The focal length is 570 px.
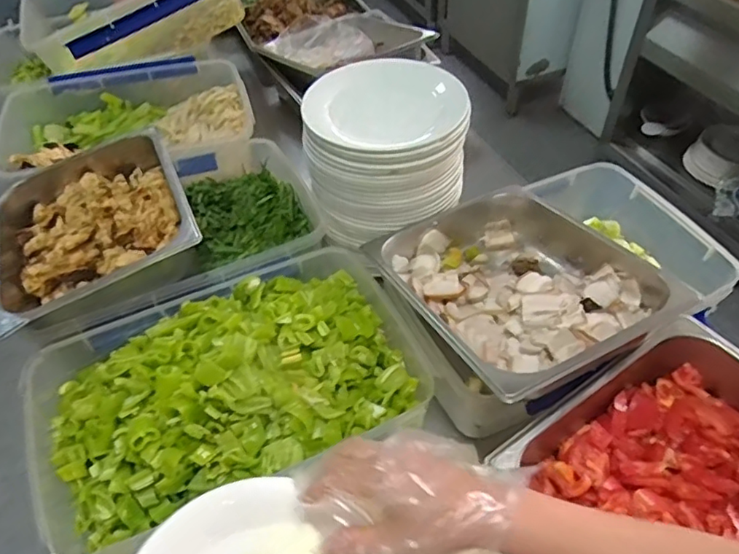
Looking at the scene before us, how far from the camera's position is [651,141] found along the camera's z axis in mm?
2058

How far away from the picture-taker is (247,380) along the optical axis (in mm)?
644

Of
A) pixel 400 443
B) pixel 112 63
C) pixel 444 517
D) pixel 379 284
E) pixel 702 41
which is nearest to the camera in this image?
pixel 444 517

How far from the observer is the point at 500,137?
9.082ft

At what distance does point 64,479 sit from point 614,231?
870mm

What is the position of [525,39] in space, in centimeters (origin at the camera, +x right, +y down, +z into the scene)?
(70.2, -106.6, 255.1)

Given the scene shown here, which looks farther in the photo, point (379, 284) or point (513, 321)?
point (379, 284)

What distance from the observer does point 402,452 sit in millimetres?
411

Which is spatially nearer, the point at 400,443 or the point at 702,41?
the point at 400,443

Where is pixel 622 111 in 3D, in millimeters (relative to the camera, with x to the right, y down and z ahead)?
(963, -628, 2160)

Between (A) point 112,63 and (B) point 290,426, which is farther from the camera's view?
(A) point 112,63

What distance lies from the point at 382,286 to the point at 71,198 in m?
0.513

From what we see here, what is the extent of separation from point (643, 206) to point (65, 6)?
1278mm

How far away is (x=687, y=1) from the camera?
1543 mm

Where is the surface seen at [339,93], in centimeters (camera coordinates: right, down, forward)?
(-4.3, -26.9, 83.4)

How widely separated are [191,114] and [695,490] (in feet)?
3.382

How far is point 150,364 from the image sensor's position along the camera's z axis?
2.187 ft

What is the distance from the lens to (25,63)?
1.335 metres

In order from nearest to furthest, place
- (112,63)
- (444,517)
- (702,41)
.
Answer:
(444,517), (112,63), (702,41)

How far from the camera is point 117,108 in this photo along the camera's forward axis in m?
1.163

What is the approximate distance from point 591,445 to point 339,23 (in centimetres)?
101.3

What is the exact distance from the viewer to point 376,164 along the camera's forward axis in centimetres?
77.6

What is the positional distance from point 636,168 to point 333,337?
180.1 centimetres
